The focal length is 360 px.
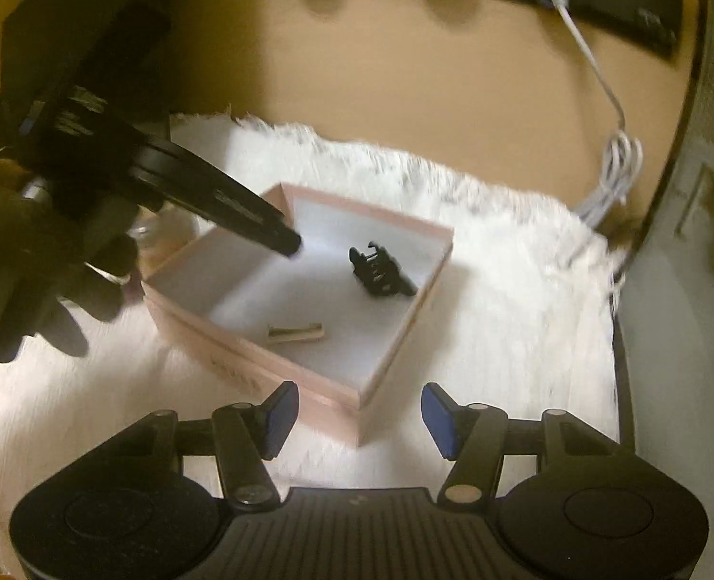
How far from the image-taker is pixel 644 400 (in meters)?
0.22

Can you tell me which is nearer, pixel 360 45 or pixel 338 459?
pixel 338 459

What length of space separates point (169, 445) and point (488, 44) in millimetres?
415

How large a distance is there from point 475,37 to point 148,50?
0.37 metres

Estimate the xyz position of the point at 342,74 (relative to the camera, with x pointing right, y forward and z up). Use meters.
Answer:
(-0.019, 0.378, 0.263)

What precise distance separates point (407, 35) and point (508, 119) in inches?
5.81

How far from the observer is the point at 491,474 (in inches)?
2.37

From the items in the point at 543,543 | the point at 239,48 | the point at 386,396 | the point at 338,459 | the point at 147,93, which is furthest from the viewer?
the point at 239,48

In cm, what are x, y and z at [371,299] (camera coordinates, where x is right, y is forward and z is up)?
(1.4, 33.9, -0.9)

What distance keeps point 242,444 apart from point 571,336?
327mm

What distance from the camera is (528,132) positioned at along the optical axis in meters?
0.34

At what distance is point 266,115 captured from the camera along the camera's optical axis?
0.45 meters

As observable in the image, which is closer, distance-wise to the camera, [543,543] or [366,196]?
[543,543]

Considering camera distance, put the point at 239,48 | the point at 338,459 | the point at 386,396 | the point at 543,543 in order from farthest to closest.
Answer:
the point at 239,48
the point at 386,396
the point at 338,459
the point at 543,543

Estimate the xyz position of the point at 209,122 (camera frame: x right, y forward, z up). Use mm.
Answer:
(-210, 440, 242)

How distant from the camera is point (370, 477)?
21.5 cm

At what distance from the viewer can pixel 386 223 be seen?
1.139 ft

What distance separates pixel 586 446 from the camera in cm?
6.7

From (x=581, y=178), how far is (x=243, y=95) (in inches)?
17.93

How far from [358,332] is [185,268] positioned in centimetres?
16.3

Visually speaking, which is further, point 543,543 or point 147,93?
point 147,93

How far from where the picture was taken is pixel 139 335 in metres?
0.29

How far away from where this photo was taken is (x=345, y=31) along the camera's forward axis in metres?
0.34
